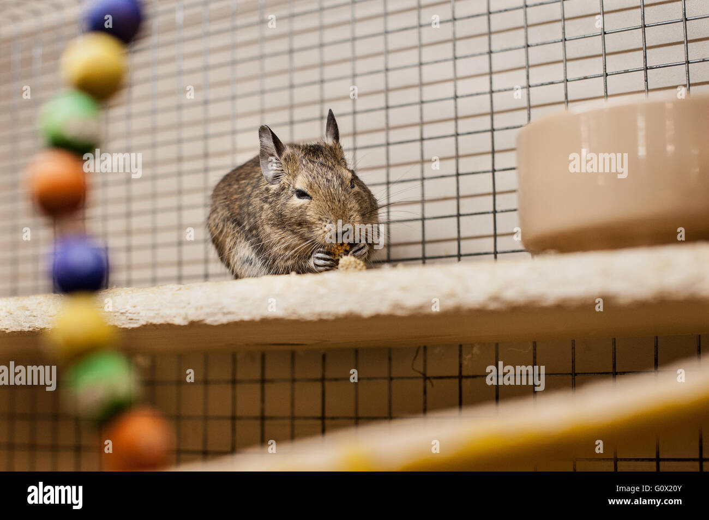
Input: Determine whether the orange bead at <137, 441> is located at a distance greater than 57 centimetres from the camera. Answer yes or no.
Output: no
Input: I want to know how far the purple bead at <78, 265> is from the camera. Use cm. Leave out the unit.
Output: 32.6
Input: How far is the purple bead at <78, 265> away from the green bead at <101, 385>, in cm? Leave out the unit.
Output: 5.4
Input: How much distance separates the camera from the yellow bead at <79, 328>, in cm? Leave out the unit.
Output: 30.8
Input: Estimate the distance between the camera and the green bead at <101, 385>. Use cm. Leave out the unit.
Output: 29.5
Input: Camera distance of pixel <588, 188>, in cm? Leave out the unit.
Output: 33.3
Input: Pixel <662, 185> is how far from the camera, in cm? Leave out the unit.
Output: 32.2
